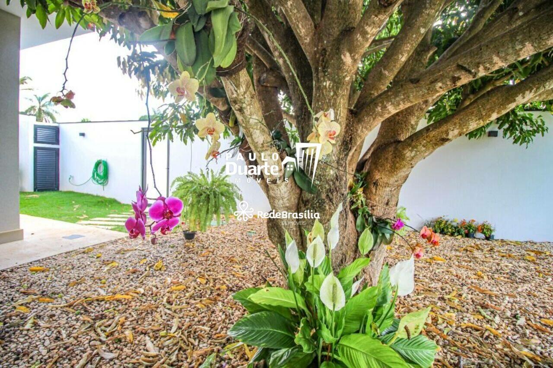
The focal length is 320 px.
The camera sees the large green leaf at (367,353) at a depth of 1.15 meters.
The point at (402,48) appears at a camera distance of 1.66 meters.
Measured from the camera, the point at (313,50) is 1.60 meters away.
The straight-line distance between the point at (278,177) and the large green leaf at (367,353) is 0.80 meters.
